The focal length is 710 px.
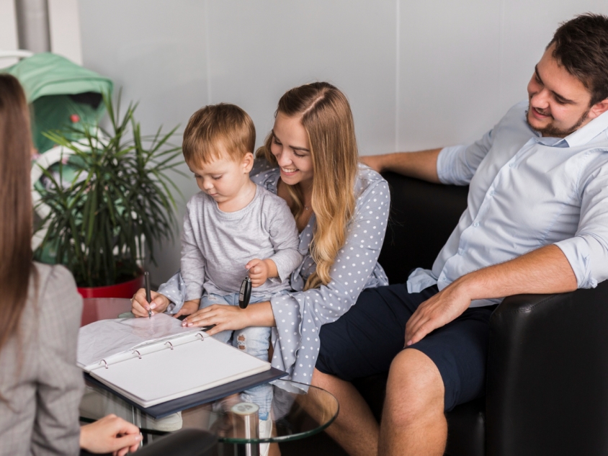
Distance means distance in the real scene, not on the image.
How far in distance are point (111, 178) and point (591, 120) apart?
199cm

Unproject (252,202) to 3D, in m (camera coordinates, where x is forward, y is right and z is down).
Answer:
(2.01, -0.15, -0.07)

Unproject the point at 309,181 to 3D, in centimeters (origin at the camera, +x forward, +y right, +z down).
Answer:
(214, 2, -14)

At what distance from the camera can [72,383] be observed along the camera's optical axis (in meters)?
1.03

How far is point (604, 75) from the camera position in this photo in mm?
1803

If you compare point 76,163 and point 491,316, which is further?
point 76,163

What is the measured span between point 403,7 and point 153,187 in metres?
1.40

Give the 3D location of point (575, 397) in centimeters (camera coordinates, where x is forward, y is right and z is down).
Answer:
(177, 67, 42)

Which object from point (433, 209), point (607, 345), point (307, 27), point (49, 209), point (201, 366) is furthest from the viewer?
point (49, 209)

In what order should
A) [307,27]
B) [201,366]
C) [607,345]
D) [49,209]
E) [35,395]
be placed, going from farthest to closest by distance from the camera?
[49,209] → [307,27] → [607,345] → [201,366] → [35,395]

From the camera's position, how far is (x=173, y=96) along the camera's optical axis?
364 cm

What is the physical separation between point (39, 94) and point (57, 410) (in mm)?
2756

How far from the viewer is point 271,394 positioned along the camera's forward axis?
142 centimetres

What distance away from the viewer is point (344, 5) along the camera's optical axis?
2695 millimetres

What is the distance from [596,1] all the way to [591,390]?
1080 millimetres

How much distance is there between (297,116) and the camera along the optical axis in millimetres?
1930

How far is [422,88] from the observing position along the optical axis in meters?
2.53

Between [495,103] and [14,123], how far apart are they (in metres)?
1.76

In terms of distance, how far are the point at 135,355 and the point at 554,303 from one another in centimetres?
95

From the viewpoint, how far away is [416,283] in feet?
7.01

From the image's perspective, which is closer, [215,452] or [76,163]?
[215,452]

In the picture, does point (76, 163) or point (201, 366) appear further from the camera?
point (76, 163)

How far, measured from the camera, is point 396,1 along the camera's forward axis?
253cm
